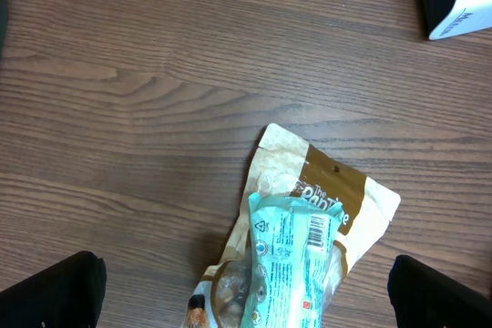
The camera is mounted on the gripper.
Q: What side-to-side motion aligns the claw with the little barcode?
A: right by 6.3 centimetres
Q: Is the teal packet at [293, 228] on the left or right of the gripper as seen in the photo?
A: right
Q: which way to nudge the arm for the brown snack bag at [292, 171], left or right
A: right
Q: how far do the fingers have to go forward to get to the brown snack bag
A: ~16.2 centimetres
Q: Forward distance along the gripper's axis, fingertips to the teal packet at [293, 228]?
A: ~12.5 centimetres
Q: camera to the little barcode distance pls
A: ~24.5 centimetres
